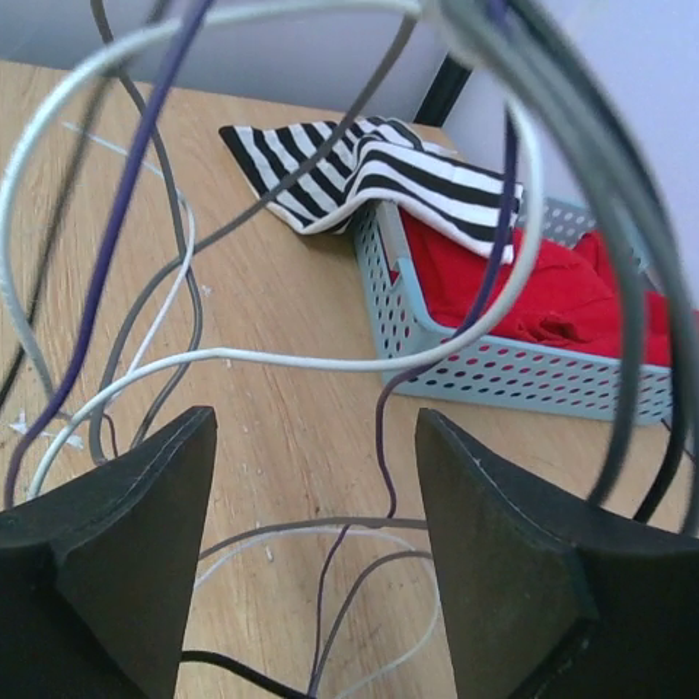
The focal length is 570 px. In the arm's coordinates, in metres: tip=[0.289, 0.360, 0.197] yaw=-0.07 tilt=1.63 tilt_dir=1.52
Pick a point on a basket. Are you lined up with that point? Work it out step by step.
Basket: at (498, 372)
Where the gripper would land if it went straight down: (195, 637)
Error right in the image ≈ 0.179 m
Error up in the image ≈ 0.181 m
Image right, in the arm's axes = (cos(yaw), sin(yaw)) = (cos(-0.07), sin(-0.07)) = (0.998, -0.070)
Image up, in the arm's axes = (-sin(yaw), cos(yaw)) = (0.070, 0.998)
Move = error right × image right + error up × image up = 0.179 × (0.998, -0.070) + 0.181 × (0.070, 0.998) = (0.191, 0.168) m
Goal = tip + move = (0.289, 0.360) + (0.191, 0.168) = (0.480, 0.528) m
Length of the move = √(0.191² + 0.168²) = 0.254 m
Lined up (within 0.02 m)? 0.254 ≥ 0.02, so no
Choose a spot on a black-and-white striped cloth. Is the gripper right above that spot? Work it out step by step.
Black-and-white striped cloth: at (379, 160)
Where the gripper would land if it went straight down: (195, 637)
Error right in the image ≈ 0.078 m
Error up in the image ≈ 0.343 m
Image right, in the arm's axes = (cos(yaw), sin(yaw)) = (cos(-0.07), sin(-0.07)) = (0.998, -0.070)
Image up, in the arm's axes = (-sin(yaw), cos(yaw)) = (0.070, 0.998)
Move = error right × image right + error up × image up = 0.078 × (0.998, -0.070) + 0.343 × (0.070, 0.998) = (0.102, 0.337) m
Goal = tip + move = (0.289, 0.360) + (0.102, 0.337) = (0.391, 0.697) m
Length of the move = √(0.102² + 0.337²) = 0.352 m
Lined up (within 0.02 m)? 0.352 ≥ 0.02, so no
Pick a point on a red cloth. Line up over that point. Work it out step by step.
Red cloth: at (570, 297)
Where the gripper would land if it went straight down: (195, 637)
Error right in the image ≈ 0.264 m
Error up in the image ≈ 0.280 m
Image right, in the arm's axes = (cos(yaw), sin(yaw)) = (cos(-0.07), sin(-0.07)) = (0.998, -0.070)
Image up, in the arm's axes = (-sin(yaw), cos(yaw)) = (0.070, 0.998)
Move = error right × image right + error up × image up = 0.264 × (0.998, -0.070) + 0.280 × (0.070, 0.998) = (0.283, 0.261) m
Goal = tip + move = (0.289, 0.360) + (0.283, 0.261) = (0.572, 0.621) m
Length of the move = √(0.283² + 0.261²) = 0.385 m
Lined up already (within 0.02 m)? 0.385 ≥ 0.02, so no
